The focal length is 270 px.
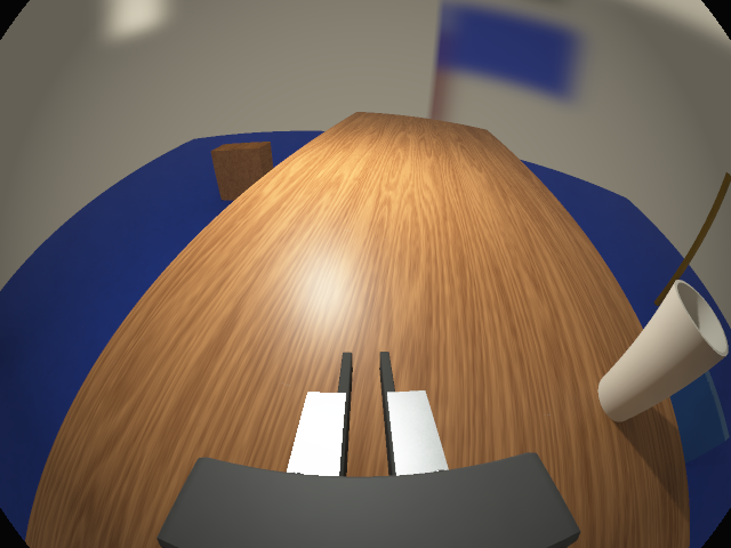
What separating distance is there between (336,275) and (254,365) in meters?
0.110

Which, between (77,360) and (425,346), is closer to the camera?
(425,346)

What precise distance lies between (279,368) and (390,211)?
9.39 inches

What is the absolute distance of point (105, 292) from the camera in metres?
1.218

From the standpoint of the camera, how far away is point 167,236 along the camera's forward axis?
1687 millimetres

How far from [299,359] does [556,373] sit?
0.202 metres

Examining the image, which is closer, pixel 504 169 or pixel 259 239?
pixel 259 239

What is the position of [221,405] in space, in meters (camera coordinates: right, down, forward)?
(-0.096, 0.088, 0.147)

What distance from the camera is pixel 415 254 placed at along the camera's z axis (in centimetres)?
27.5

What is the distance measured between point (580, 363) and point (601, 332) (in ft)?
0.199

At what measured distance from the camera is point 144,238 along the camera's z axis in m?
1.679

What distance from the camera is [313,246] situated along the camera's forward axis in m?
0.278

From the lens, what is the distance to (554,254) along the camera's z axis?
0.292m

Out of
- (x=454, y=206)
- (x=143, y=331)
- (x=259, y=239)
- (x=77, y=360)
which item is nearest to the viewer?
(x=143, y=331)

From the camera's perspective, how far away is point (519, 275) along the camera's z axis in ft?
0.842

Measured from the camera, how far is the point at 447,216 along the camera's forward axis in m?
0.339

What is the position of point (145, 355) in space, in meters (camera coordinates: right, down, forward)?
(-0.182, 0.068, 0.164)

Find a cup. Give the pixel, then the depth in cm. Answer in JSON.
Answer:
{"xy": [647, 353], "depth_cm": 10.5}
